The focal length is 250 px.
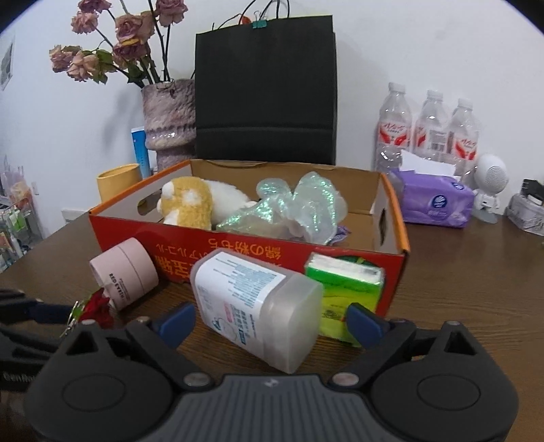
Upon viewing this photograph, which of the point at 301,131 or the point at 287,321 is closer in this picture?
the point at 287,321

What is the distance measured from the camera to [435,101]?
34.2cm

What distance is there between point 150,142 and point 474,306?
61.5 cm

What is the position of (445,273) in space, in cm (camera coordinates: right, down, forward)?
(20.4, 3.2, 24.7)

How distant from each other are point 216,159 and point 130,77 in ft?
0.945

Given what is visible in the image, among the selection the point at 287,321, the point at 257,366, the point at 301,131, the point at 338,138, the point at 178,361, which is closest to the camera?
the point at 178,361

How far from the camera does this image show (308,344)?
6.46 inches

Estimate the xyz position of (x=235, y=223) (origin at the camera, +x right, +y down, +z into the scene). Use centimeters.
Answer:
(-4.0, -2.4, 27.2)

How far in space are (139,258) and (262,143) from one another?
11.61 inches

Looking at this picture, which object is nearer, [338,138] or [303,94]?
[303,94]

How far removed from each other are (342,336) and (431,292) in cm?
12.3

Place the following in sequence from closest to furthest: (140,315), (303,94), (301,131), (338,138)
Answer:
(140,315) → (303,94) → (301,131) → (338,138)

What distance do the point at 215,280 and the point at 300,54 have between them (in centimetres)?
36.7

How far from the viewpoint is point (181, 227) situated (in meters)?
0.199

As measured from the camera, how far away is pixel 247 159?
1.417ft

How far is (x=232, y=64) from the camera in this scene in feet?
1.148

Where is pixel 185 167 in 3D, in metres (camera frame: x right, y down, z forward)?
(-0.154, -0.138, 0.416)

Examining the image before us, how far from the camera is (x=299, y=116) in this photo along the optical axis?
0.367m

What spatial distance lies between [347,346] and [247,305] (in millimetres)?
93

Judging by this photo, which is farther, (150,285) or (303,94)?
(303,94)

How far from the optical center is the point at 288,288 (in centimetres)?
14.1

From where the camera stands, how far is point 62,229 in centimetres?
38.3

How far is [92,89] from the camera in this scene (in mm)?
574
